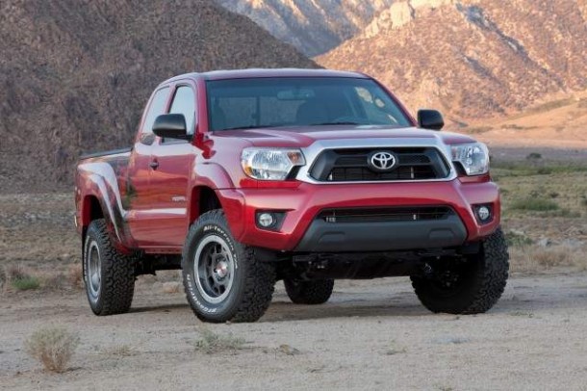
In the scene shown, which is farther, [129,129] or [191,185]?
[129,129]

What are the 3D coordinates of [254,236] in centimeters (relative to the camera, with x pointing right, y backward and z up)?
(-28, -1049, -29)

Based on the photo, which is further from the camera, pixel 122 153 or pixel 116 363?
pixel 122 153

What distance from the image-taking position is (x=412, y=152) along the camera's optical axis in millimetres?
10742

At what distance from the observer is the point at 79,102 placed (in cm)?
5359

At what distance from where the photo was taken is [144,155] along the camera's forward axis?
12.5m

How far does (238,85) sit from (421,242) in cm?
236

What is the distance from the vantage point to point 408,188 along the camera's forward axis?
10.5 meters

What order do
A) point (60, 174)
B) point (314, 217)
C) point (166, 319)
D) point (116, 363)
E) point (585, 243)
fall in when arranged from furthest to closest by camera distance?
point (60, 174)
point (585, 243)
point (166, 319)
point (314, 217)
point (116, 363)

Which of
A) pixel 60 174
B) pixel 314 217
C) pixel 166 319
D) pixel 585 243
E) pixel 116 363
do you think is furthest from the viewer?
pixel 60 174

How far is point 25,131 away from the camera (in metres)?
52.2

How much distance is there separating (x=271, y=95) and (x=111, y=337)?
99.9 inches

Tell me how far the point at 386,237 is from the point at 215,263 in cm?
143

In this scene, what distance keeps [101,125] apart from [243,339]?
147 feet

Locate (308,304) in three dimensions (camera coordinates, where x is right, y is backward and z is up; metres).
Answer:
(0.14, -14.34, -1.06)

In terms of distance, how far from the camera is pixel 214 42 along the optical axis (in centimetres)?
6012

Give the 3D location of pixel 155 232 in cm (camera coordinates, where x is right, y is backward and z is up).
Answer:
(-115, -1227, -31)

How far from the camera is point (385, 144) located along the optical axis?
10633 mm

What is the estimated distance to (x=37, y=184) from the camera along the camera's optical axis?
162 ft

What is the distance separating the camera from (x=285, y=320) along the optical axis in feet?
38.6

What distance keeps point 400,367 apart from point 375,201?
8.21 feet

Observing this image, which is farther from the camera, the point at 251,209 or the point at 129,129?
the point at 129,129

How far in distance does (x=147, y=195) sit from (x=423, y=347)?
4016 mm
